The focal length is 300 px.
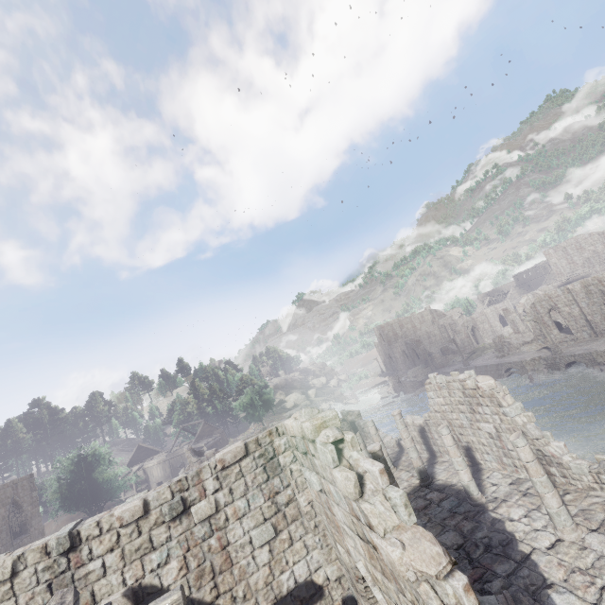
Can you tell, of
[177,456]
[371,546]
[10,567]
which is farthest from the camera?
[177,456]

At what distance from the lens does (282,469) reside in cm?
852

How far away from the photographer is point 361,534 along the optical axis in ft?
17.9

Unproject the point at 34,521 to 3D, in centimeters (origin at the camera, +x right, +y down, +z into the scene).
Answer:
(-2269, 1853, 2561)

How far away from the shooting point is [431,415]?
18172 millimetres

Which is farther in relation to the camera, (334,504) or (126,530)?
(126,530)

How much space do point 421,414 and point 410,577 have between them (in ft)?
136

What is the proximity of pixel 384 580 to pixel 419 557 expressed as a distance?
4.50ft

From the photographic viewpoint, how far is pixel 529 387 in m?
33.8

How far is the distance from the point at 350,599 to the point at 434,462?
42.0 ft

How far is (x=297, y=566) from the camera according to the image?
309 inches

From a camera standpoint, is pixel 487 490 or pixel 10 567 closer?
pixel 10 567

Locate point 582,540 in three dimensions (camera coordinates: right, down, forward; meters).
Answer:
(8.79, 7.45, 9.48)

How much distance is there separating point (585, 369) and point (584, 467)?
90.9 ft

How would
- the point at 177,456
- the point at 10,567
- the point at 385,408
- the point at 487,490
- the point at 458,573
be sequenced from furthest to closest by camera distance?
the point at 385,408 > the point at 177,456 > the point at 487,490 > the point at 10,567 > the point at 458,573

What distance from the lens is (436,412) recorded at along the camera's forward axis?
17.7m

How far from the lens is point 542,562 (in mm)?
9320

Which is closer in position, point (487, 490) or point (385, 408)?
point (487, 490)

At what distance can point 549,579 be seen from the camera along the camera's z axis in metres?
8.76

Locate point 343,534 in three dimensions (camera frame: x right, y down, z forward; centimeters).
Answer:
(88, 497, 648)

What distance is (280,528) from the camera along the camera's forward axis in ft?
26.3

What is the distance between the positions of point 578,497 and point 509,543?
3.30 metres

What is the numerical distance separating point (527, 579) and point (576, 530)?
234cm
